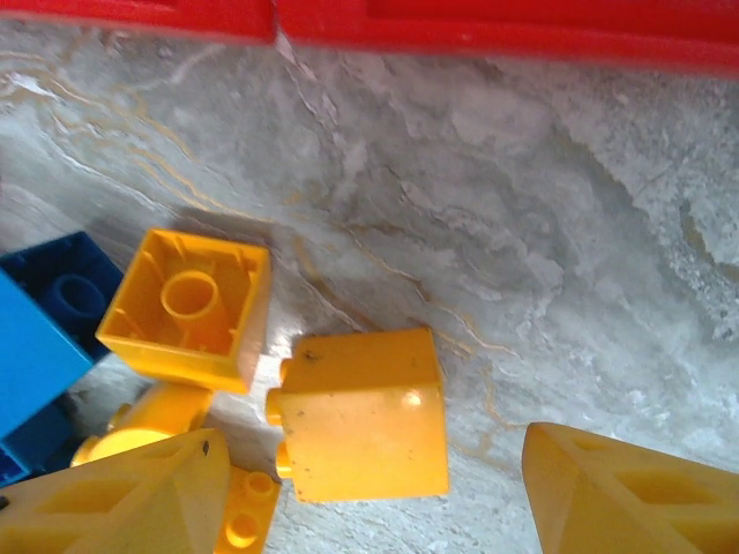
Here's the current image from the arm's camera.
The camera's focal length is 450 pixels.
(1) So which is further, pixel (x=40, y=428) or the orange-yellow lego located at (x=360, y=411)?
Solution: The more distant is pixel (x=40, y=428).
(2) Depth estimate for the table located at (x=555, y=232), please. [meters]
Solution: That's 0.122 meters.
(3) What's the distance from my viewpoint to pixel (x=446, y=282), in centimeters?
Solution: It's 12.7 centimeters away.
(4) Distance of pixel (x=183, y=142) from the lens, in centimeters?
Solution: 11.8 centimeters from the camera.
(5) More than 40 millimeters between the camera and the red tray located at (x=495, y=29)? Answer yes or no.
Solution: Yes
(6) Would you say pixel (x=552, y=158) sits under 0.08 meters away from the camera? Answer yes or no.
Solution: No
